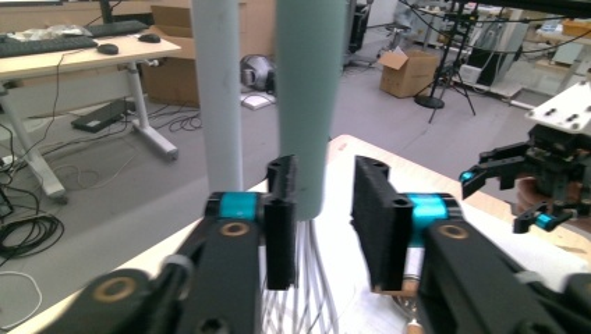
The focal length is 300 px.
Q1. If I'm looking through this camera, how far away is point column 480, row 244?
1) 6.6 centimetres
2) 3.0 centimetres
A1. 1) 6.6 centimetres

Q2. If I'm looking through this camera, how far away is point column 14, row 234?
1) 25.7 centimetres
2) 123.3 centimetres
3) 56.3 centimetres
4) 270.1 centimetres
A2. 2) 123.3 centimetres

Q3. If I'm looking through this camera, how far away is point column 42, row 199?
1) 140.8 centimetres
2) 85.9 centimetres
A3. 1) 140.8 centimetres

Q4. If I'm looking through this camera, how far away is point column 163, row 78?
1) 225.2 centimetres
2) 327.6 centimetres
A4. 1) 225.2 centimetres

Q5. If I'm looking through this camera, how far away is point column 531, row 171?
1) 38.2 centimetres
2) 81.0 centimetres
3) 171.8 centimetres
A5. 1) 38.2 centimetres

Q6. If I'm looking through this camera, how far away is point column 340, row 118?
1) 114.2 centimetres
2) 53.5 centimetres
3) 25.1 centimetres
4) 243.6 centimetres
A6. 4) 243.6 centimetres

